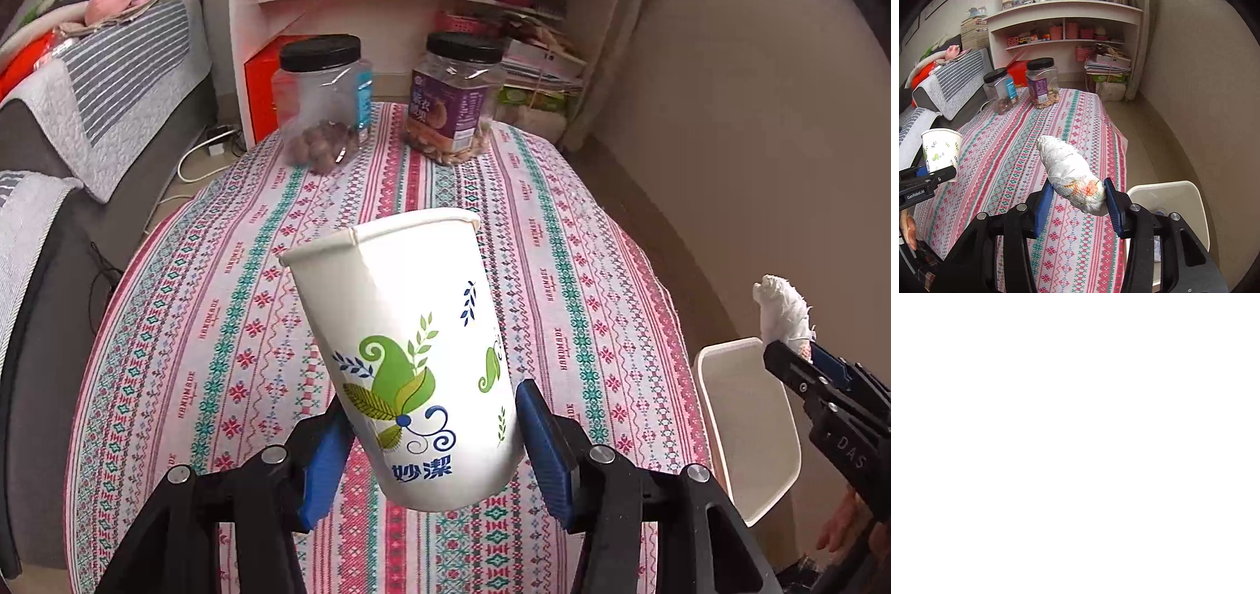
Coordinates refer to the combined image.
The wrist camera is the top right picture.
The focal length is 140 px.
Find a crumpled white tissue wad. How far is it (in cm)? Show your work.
Position in the image: (1070, 171)
Edges: (1054, 190), (1087, 163)
Size in pixels = sqrt((1087 - 1054)^2 + (190 - 163)^2) = 43 px
Real size: about 3.5 cm
Distance = focal length * real size / size in pixels = 140 * 3.5 / 43 = 11.4 cm
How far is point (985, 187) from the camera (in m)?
0.27
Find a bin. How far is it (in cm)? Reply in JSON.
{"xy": [1169, 193], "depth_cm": 29.6}
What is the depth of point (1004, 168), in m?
0.30
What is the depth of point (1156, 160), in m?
0.64
